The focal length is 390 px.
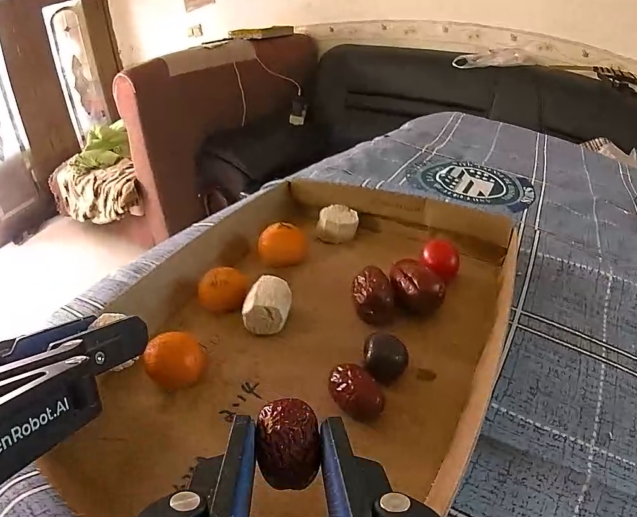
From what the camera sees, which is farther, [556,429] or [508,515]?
[556,429]

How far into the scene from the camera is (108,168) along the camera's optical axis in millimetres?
1943

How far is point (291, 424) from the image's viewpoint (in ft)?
0.36

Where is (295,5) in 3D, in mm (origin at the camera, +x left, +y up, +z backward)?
(87, 1383, -1769)

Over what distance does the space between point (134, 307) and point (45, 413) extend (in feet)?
0.52

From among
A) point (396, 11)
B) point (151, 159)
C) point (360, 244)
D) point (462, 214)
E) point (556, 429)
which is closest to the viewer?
point (556, 429)

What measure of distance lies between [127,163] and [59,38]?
1781mm

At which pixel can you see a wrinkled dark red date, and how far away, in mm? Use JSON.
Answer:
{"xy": [287, 444], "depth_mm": 104}

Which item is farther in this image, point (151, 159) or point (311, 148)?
point (311, 148)

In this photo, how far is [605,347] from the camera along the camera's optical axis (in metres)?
0.21

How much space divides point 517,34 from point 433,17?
37.4 centimetres

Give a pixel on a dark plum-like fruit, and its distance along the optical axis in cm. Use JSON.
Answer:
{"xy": [386, 357], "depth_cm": 19.0}

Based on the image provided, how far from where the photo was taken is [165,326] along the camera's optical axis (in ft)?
0.80

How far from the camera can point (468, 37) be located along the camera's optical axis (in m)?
1.36

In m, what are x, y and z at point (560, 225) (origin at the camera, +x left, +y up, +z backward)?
(-0.252, 0.045, -0.347)

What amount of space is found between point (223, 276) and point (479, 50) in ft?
5.20

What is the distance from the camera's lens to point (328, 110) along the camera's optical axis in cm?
162.9

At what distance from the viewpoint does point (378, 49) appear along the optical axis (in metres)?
1.50

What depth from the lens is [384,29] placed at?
1577 mm
